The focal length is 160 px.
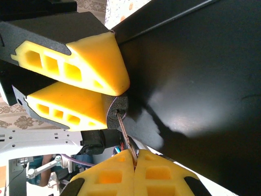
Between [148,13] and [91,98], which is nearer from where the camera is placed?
[148,13]

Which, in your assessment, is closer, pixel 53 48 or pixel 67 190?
pixel 67 190

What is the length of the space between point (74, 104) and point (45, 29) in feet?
0.17

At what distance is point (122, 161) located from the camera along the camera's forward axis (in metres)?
0.08

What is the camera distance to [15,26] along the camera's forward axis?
78 mm

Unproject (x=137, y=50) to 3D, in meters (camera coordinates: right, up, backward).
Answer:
(0.004, 0.028, -0.096)

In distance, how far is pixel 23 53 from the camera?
88 millimetres

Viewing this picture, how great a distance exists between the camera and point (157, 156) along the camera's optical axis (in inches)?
3.21

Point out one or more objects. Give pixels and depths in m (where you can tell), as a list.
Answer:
- padlock (116, 108): 0.100 m
- key (124, 135)
- black box (195, 82)

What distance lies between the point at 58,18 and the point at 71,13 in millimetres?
13

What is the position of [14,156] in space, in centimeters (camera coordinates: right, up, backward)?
(-25.1, -12.5, -33.8)

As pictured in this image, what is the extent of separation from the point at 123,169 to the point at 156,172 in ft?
0.05

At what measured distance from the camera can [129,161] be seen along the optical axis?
7.7cm

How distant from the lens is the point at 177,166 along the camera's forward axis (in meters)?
0.07

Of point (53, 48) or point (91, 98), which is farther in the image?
point (91, 98)

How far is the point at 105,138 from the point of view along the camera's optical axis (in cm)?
48.7

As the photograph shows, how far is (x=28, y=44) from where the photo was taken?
0.272ft

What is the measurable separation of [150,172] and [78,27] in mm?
88
